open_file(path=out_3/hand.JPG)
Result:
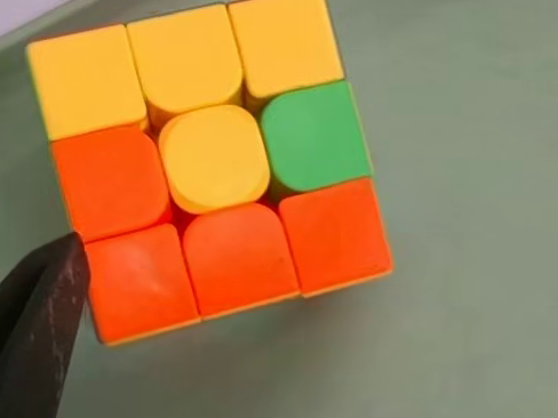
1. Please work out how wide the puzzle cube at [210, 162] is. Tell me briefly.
About 2.2 inches across.
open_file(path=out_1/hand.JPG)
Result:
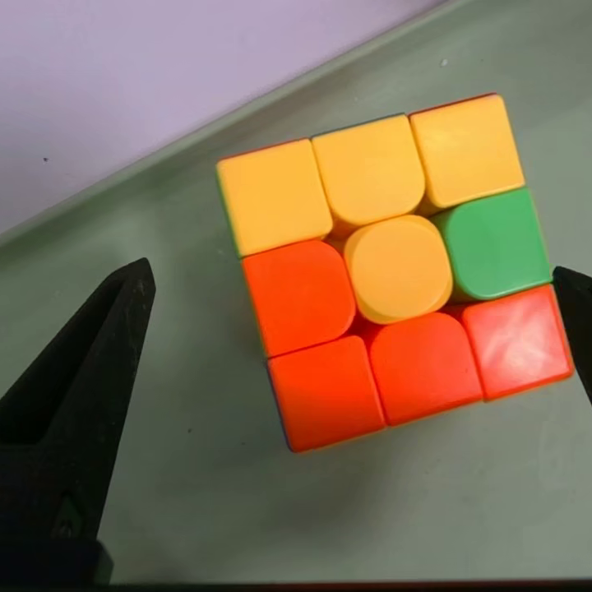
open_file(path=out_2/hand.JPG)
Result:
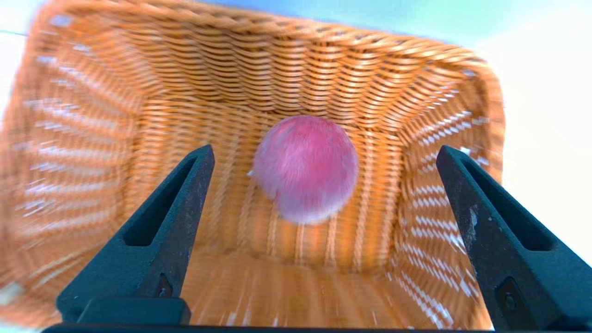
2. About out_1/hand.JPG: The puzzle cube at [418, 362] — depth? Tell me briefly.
Estimated at 3.8 inches.
